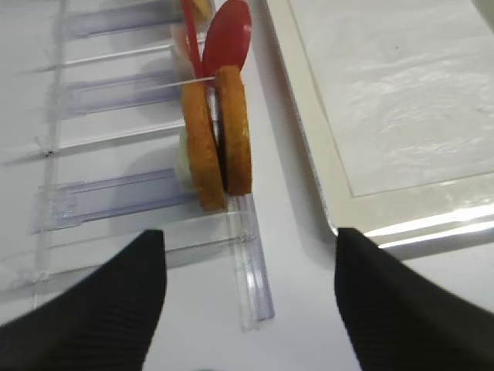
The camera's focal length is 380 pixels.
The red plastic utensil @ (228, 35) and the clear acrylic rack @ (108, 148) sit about 6 inches from each other.
